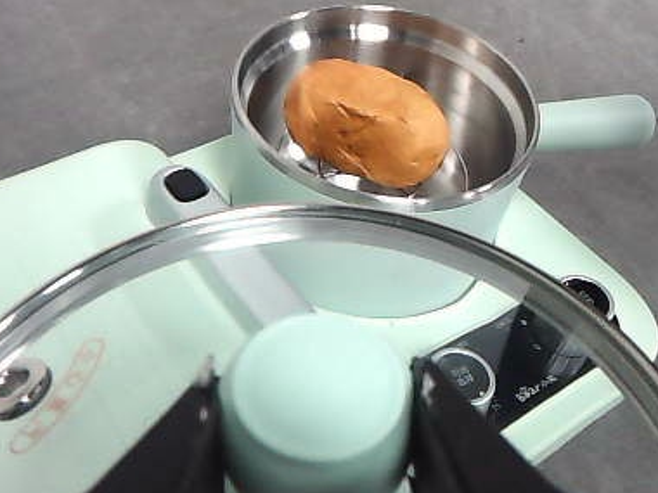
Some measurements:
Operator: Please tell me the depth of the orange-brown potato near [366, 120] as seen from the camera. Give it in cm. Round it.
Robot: 39
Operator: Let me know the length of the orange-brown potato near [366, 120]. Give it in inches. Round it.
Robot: 4
